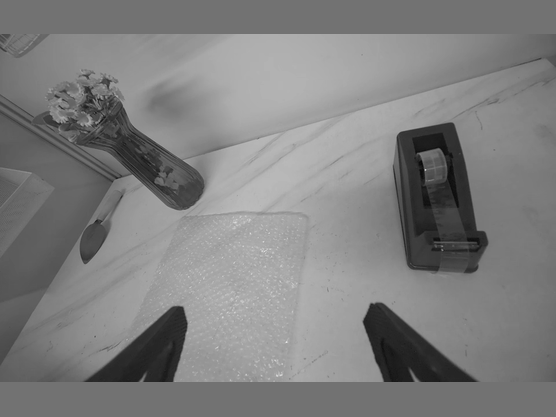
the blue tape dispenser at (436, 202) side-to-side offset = 16 cm to the right
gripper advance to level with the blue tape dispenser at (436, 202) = 12 cm
